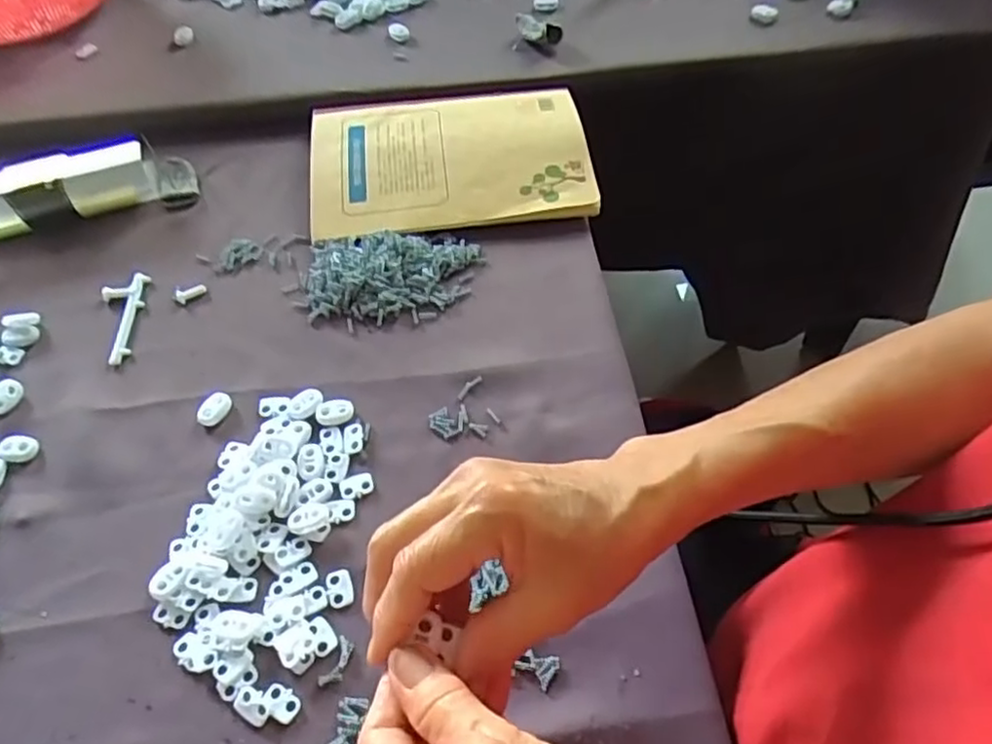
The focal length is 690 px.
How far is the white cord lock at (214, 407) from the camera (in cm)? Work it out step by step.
Endpoints: (228, 394), (199, 424)
Physical span ≈ 2.5 cm
Span in the image = √((228 − 199)² + (424 − 394)²) = 42 px
Depth = focal length × physical span ÷ span in the image = 690 × 2.5 ÷ 42 = 41.1 cm
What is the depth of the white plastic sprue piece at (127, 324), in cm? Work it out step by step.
Endpoints: (137, 272), (111, 366)
Physical span ≈ 6.5 cm
Span in the image = √((137 − 111)² + (366 − 272)²) = 98 px
Depth = focal length × physical span ÷ span in the image = 690 × 6.5 ÷ 98 = 45.8 cm
